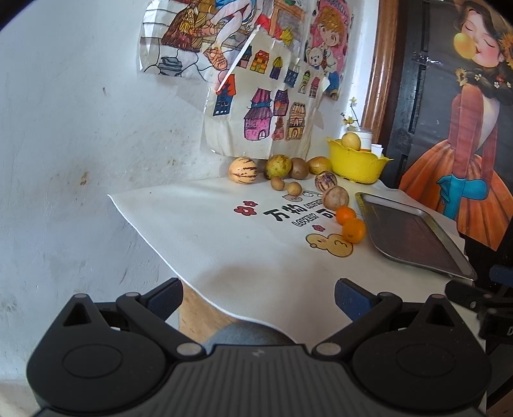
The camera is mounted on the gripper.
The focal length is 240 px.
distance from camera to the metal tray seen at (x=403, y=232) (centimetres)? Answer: Roughly 38.3 centimetres from the viewpoint.
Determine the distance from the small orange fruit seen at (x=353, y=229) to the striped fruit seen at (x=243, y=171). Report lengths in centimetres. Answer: It comes to 21.9 centimetres.
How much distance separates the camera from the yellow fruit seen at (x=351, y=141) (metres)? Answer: The camera is 0.585 metres from the yellow fruit seen at (x=351, y=141).
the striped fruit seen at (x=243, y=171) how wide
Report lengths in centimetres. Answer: Around 5.2 centimetres, I'd say.
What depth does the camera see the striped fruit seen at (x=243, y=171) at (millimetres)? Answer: The depth is 419 millimetres.
